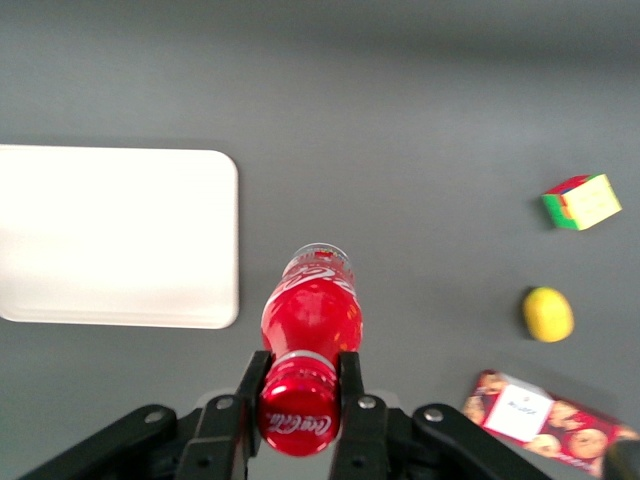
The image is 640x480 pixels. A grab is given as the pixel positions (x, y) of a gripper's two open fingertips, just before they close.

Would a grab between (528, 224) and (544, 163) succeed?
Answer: No

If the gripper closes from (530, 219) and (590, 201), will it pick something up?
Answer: No

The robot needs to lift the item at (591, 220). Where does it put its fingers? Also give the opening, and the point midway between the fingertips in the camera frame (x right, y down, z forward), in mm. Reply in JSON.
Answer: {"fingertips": [[574, 232], [578, 169]], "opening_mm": 88, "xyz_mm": [355, -55, 539]}

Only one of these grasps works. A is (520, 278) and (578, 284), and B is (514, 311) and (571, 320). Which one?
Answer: B

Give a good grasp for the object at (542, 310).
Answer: [[514, 320], [570, 306]]

